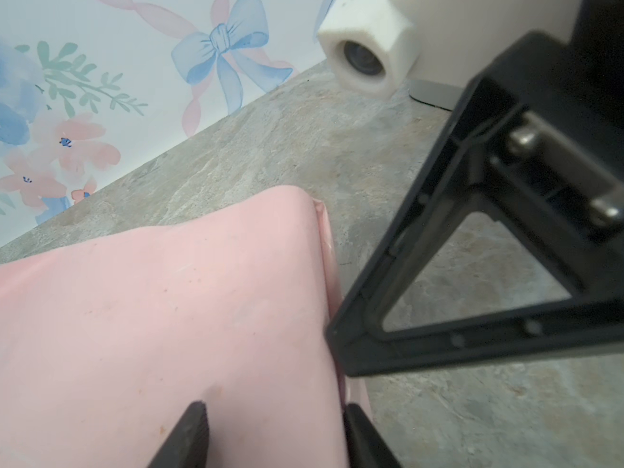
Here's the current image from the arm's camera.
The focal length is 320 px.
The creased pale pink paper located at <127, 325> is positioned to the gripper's left.
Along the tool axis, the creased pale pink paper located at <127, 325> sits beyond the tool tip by 0.04m.
